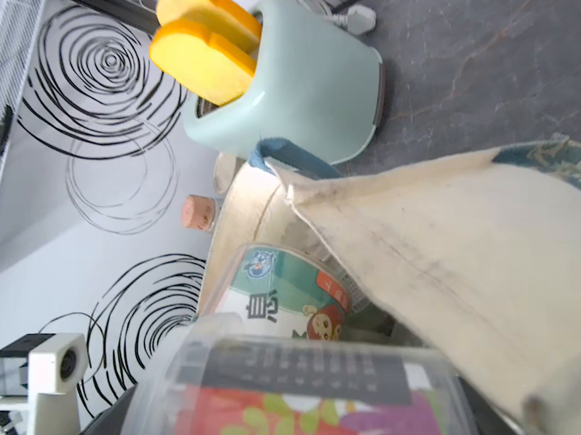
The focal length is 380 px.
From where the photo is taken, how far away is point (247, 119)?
372 mm

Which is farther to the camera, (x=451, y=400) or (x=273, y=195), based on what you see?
(x=273, y=195)

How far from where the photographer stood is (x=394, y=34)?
0.436 meters

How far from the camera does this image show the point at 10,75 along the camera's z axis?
1.741ft

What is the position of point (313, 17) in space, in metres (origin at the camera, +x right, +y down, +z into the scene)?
(0.024, -0.191, 0.368)

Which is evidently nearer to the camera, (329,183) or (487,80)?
(329,183)

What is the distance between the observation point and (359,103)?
1.302 feet

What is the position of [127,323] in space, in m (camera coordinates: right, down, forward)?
(-0.299, 0.177, 0.721)

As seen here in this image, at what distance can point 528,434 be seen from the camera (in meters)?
0.094

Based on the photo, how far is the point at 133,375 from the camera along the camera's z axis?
733 millimetres

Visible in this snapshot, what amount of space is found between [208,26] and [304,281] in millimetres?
268

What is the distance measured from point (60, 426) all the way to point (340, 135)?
1.089ft

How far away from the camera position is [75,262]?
66.9 centimetres

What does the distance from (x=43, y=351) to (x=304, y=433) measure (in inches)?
10.35

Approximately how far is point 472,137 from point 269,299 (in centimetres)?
25.4

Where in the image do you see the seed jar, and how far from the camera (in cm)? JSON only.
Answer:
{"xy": [297, 434], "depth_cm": 7.6}

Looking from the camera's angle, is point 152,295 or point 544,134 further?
point 152,295

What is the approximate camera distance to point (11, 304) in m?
0.624
